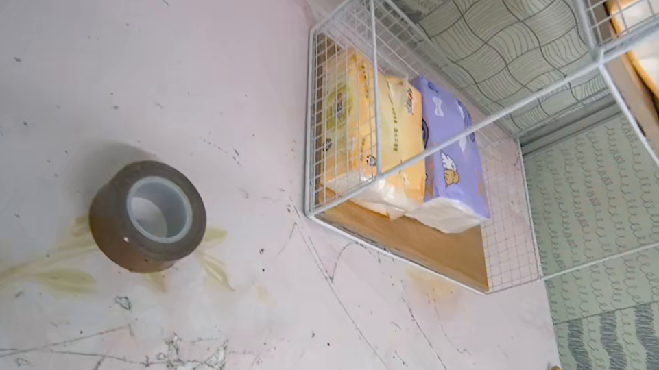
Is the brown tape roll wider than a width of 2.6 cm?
yep
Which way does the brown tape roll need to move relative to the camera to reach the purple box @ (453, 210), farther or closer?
farther
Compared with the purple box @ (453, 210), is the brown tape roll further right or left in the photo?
left
